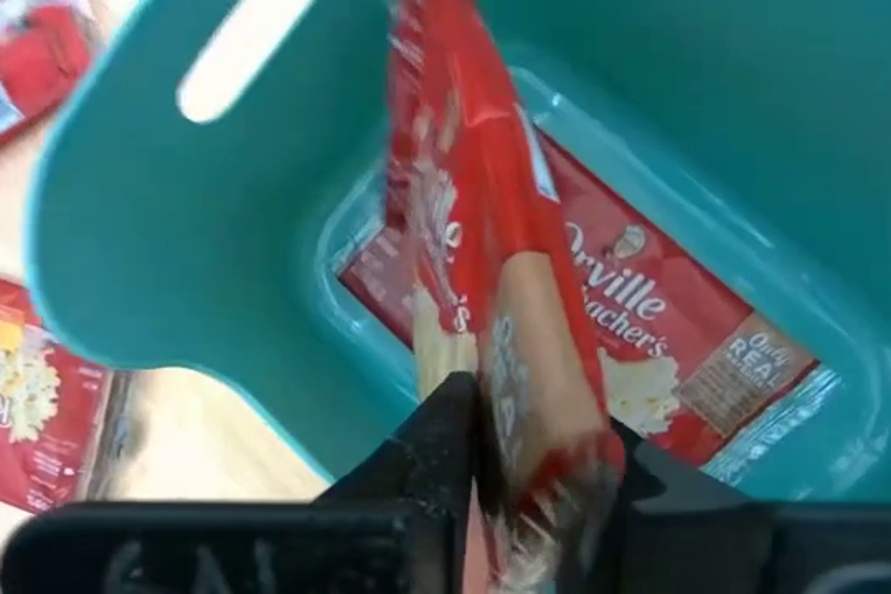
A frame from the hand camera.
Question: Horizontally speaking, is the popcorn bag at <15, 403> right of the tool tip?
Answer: No

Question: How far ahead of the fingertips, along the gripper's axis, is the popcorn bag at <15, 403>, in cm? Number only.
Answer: 12.4

